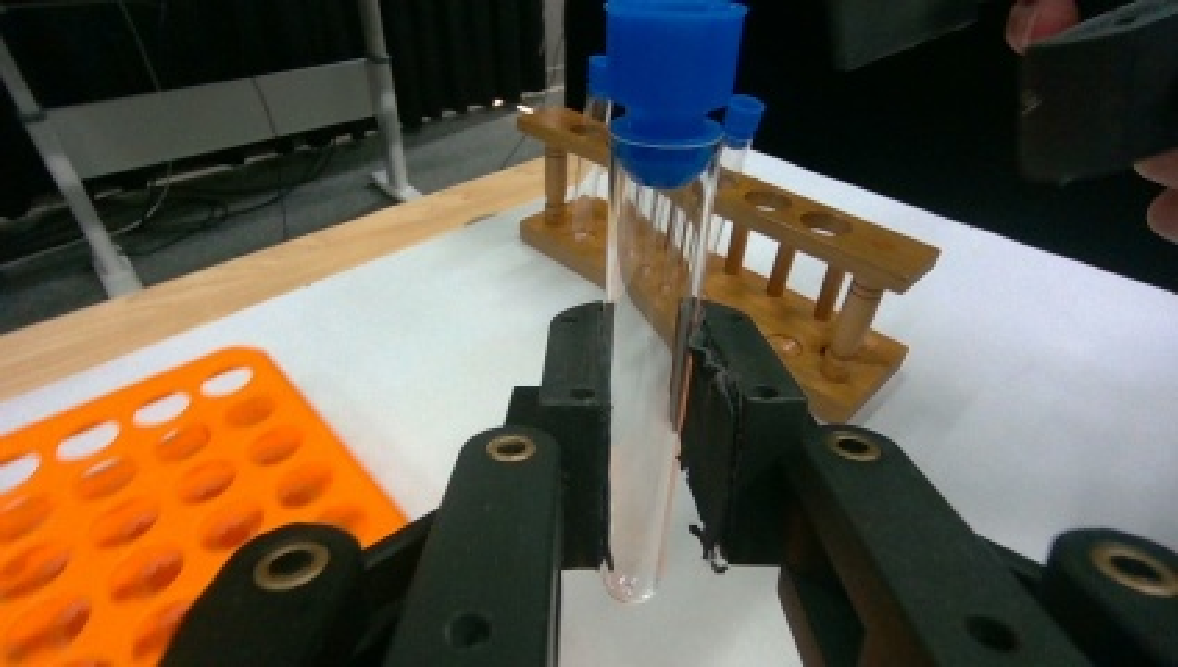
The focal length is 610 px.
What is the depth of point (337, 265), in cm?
42.3
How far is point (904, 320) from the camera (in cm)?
35.7
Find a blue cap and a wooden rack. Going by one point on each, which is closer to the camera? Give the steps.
Blue cap: at (673, 37), depth ≈ 5.5 cm
Wooden rack: at (840, 357), depth ≈ 28.7 cm
Comparison: 5.5 < 28.7
Closer: blue cap
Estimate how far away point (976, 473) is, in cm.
26.7
